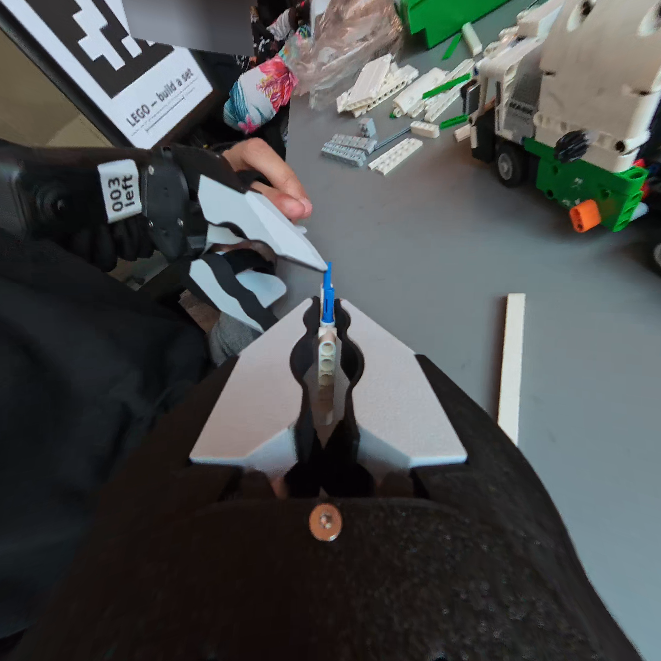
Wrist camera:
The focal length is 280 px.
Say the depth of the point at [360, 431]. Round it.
~7 centimetres
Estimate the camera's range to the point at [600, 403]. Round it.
~13 centimetres
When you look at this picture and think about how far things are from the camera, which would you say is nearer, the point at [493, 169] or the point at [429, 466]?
the point at [429, 466]
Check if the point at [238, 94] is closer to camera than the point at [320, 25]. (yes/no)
no
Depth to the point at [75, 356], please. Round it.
~26 centimetres
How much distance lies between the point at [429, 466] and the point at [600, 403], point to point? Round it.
~12 centimetres
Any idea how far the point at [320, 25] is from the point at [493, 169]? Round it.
~42 centimetres
